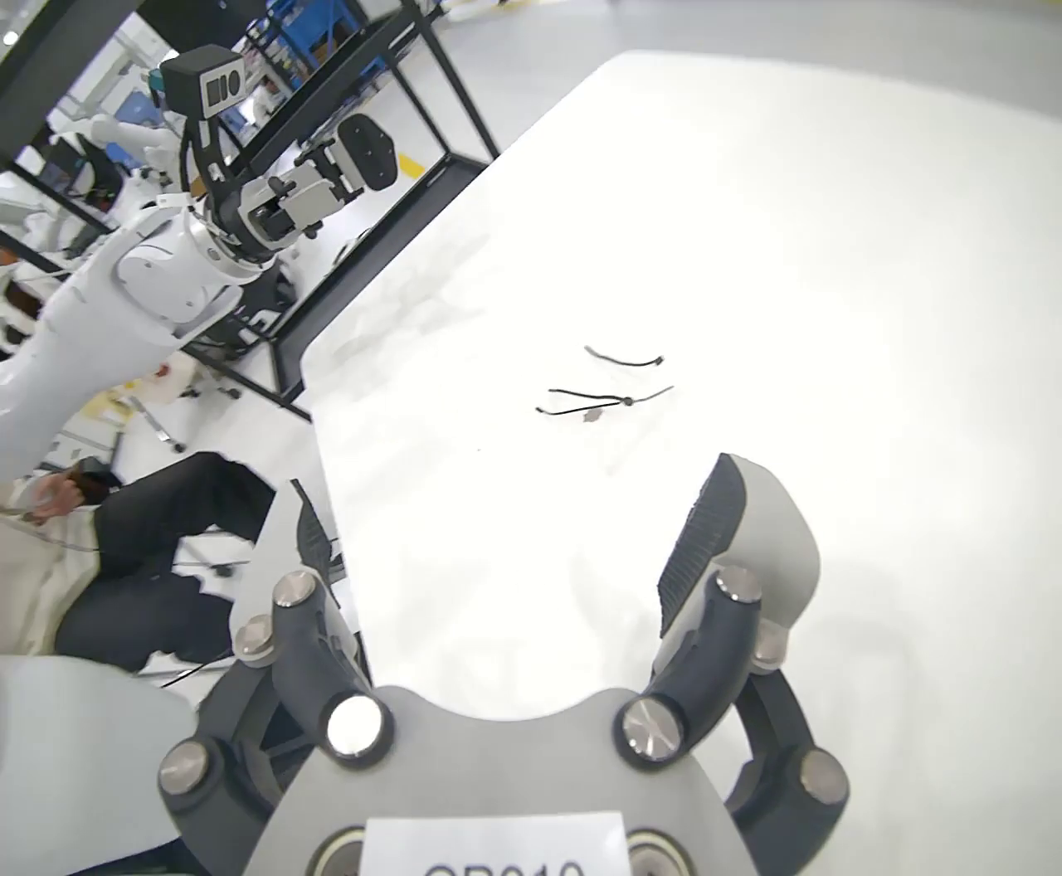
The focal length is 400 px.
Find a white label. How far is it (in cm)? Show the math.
Position in the image: (587, 844)
Opposite edges: (365, 844), (625, 844)
Size in the image = 625 − 365 = 260 px
True size ≈ 3.3 cm
Distance = focal length × true size ÷ size in the image = 400 × 3.3 ÷ 260 = 5.1 cm
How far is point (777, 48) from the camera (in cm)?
124.3
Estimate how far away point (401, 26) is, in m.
0.66
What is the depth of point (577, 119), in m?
0.46
